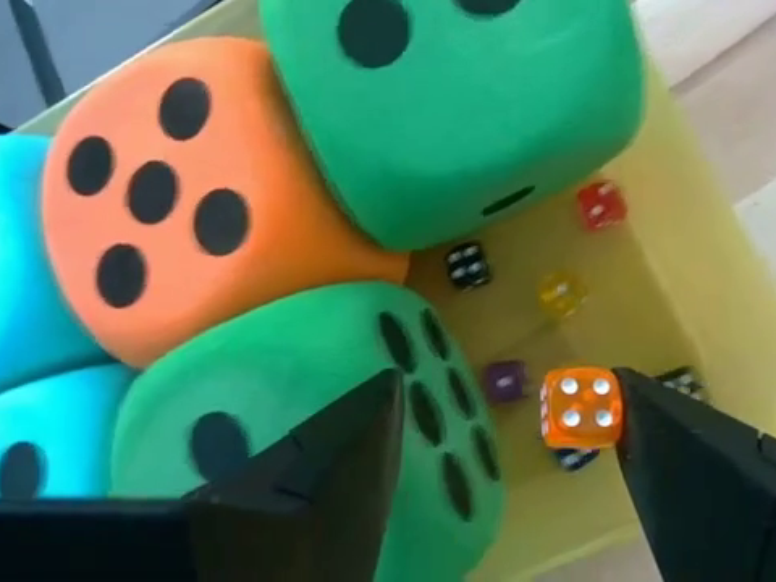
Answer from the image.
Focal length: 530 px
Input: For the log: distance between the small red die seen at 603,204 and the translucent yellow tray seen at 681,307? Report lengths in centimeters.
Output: 4.5 centimeters
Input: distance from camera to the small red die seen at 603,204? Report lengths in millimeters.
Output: 188 millimeters
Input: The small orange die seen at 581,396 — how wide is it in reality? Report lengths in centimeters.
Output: 1.4 centimeters
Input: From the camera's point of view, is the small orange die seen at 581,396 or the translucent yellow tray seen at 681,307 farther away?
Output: The translucent yellow tray
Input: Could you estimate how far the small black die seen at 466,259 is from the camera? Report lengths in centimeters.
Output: 19.7 centimeters
